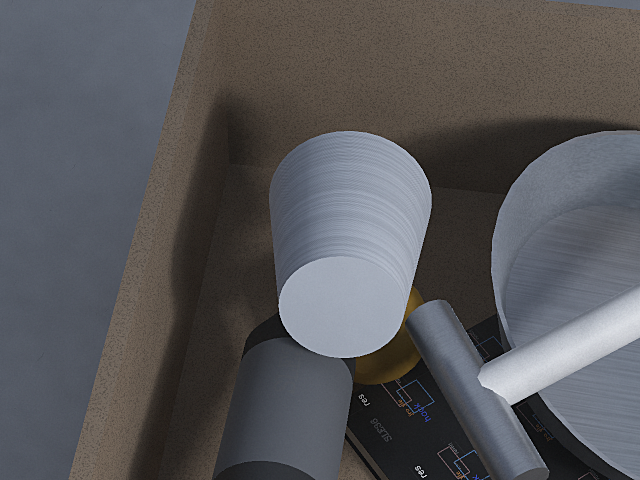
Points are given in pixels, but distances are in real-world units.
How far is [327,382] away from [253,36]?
0.830 ft

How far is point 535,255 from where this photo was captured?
937 millimetres

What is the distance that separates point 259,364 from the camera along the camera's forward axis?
32.96 inches

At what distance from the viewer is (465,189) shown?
42.06 inches

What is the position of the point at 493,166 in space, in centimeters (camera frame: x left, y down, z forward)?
(-11.3, -4.8, 104.6)

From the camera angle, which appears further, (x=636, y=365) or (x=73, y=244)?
(x=73, y=244)

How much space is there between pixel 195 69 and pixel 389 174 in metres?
0.134

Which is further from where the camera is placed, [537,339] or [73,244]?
[73,244]

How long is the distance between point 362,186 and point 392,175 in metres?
0.024

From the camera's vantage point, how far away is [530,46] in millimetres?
957

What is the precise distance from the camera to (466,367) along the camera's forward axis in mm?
822

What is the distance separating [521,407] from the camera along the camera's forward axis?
94.5cm

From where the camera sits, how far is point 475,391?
2.669 ft

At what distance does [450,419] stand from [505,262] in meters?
0.101

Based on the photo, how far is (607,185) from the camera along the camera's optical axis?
0.968 metres

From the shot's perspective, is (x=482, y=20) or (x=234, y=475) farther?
(x=482, y=20)

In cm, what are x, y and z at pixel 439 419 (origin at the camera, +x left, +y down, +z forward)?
(-7.0, 10.5, 93.9)
